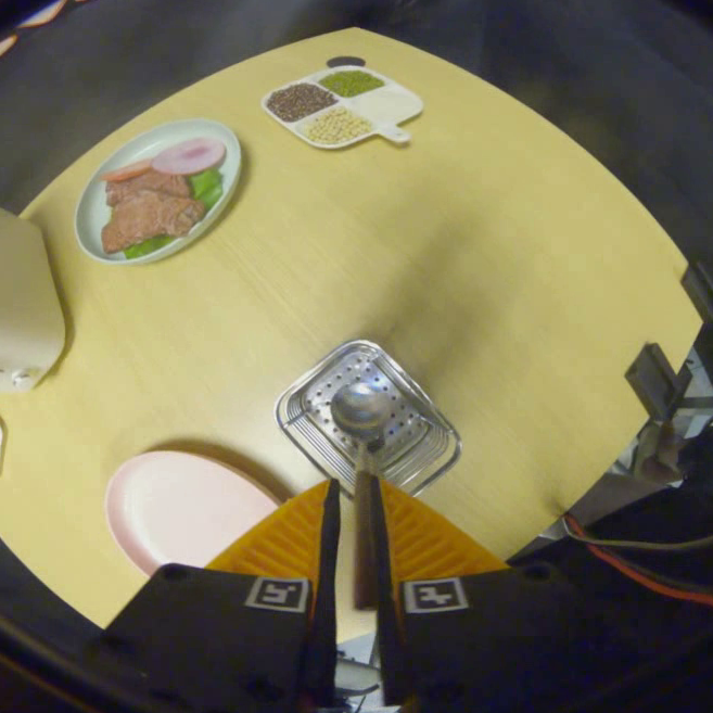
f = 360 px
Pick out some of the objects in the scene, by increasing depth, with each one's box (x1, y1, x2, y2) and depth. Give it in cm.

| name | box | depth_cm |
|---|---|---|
| pink plate | [105, 450, 279, 575] | 26.0 |
| cooked meat slice | [102, 190, 205, 254] | 26.1 |
| cooked meat slice | [106, 169, 191, 207] | 27.2 |
| white divided dish | [75, 118, 242, 265] | 27.8 |
| green lettuce leaf | [189, 168, 224, 212] | 28.4 |
| white divided dish | [260, 65, 423, 150] | 32.1 |

